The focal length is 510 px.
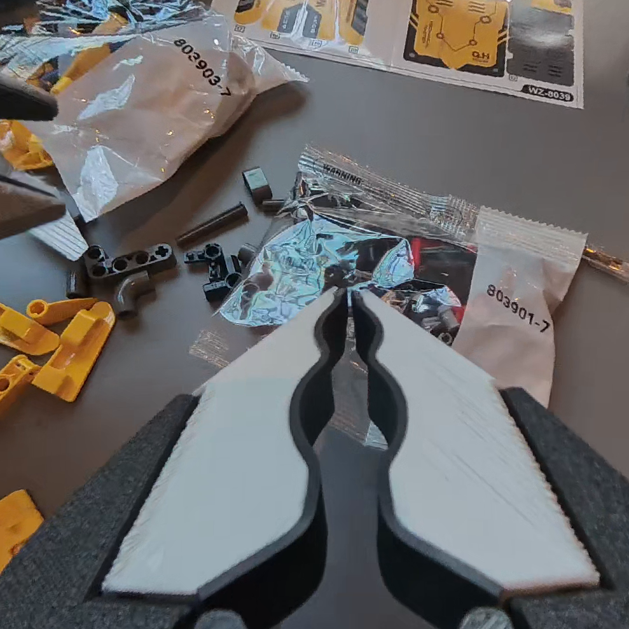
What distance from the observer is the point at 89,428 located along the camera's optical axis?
18.5 cm

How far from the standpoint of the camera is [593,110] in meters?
0.252

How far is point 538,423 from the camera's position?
0.282 feet

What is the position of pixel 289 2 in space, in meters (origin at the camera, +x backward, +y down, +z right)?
(-0.276, -0.158, -0.010)

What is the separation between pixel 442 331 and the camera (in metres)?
0.176

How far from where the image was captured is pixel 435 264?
0.195 meters

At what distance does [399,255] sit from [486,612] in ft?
0.505

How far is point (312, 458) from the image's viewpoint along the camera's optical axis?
85 mm

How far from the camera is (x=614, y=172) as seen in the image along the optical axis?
236 millimetres

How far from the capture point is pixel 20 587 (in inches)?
2.54

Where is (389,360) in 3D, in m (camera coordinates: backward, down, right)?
(-0.103, 0.010, 0.016)

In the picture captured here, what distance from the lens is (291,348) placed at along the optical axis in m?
0.110

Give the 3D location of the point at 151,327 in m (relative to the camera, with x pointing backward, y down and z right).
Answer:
(-0.202, 0.006, -0.061)
